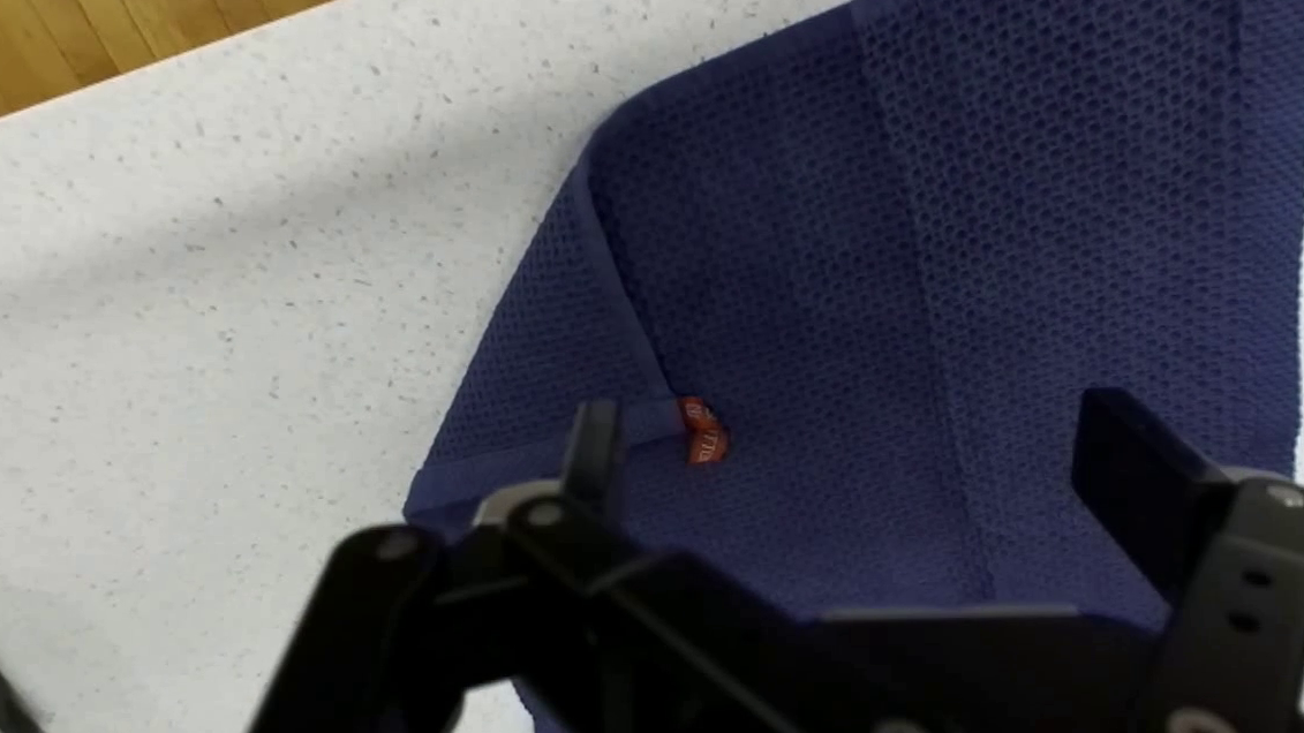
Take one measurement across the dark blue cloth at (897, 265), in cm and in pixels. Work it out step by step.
Actual size ≈ 26.3 cm
Endpoints: (527, 254), (1298, 277)
Size in pixels = √((1298 − 527)² + (277 − 254)²) = 771 px
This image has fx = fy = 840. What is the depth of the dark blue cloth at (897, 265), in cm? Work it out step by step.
Depth = focal length × actual size ÷ size in pixels = 840 × 26.3 ÷ 771 = 28.7 cm
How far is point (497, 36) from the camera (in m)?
0.267
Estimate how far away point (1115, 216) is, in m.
0.282
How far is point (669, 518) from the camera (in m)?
0.349
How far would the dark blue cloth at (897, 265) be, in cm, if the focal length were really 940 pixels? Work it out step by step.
Depth = focal length × actual size ÷ size in pixels = 940 × 26.3 ÷ 771 = 32.1 cm
